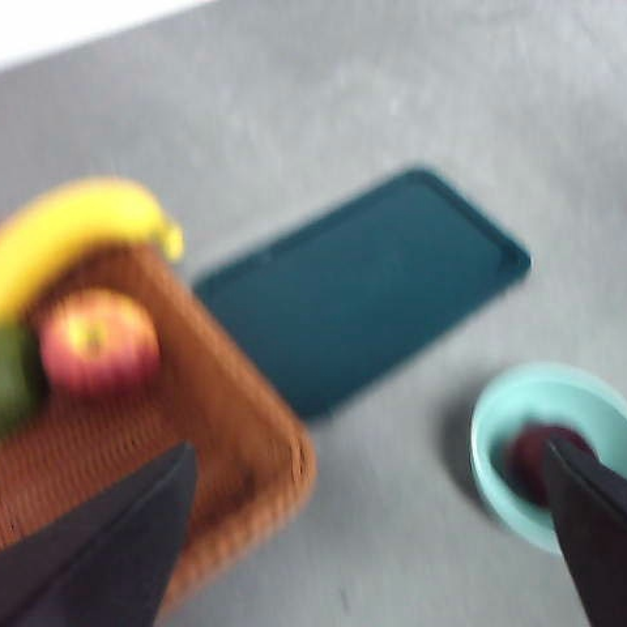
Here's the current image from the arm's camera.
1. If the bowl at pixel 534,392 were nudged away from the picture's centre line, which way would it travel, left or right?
right
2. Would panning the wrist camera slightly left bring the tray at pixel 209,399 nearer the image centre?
yes
